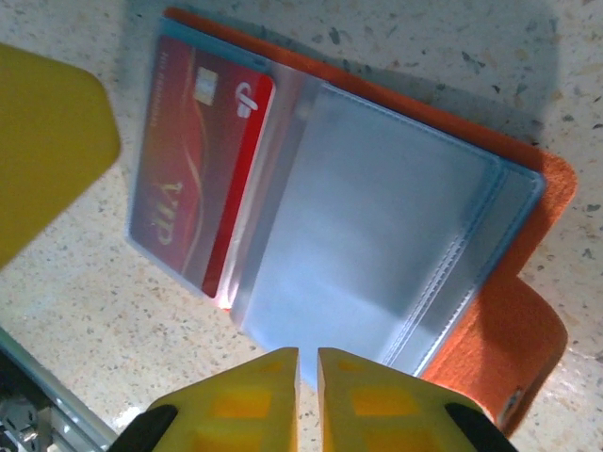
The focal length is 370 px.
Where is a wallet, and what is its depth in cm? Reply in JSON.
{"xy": [356, 220], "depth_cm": 10.8}
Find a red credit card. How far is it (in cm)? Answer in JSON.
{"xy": [210, 101], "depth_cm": 12.5}
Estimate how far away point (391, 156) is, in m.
0.099
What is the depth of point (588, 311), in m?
0.094
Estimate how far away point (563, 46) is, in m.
0.084
